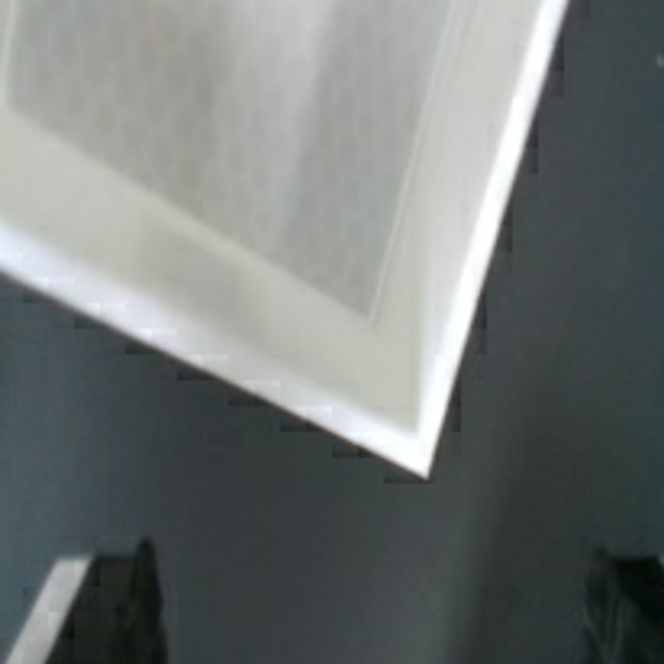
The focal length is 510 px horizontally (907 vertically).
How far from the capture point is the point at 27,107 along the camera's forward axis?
0.121 meters

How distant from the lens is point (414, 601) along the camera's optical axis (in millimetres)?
174

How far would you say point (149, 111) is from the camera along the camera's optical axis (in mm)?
126

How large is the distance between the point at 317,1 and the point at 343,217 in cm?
3.2

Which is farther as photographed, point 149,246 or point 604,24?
point 604,24

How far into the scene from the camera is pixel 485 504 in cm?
17.1

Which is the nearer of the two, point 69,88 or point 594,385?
point 69,88

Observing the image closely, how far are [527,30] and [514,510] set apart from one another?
10.4cm

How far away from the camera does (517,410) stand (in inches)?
6.54

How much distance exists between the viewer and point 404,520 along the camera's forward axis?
167 millimetres

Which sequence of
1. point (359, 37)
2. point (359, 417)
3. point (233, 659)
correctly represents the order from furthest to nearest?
point (233, 659), point (359, 37), point (359, 417)

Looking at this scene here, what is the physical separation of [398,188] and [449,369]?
4.4 cm

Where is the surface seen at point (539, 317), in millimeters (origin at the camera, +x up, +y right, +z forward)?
(3, 66, 160)

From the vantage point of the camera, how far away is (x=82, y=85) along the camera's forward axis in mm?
122

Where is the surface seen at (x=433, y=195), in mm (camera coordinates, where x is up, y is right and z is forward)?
(19, 26, 128)

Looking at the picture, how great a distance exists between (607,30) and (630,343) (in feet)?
0.195

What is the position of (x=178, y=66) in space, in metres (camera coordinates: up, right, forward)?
(0.037, -0.038, 0.125)

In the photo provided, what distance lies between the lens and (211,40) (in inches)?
4.93

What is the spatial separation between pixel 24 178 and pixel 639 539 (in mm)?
204

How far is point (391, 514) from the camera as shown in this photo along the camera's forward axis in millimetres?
165

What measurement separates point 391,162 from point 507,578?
9.6cm

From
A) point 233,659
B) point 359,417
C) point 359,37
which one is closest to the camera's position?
point 359,417

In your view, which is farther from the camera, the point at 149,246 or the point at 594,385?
the point at 594,385
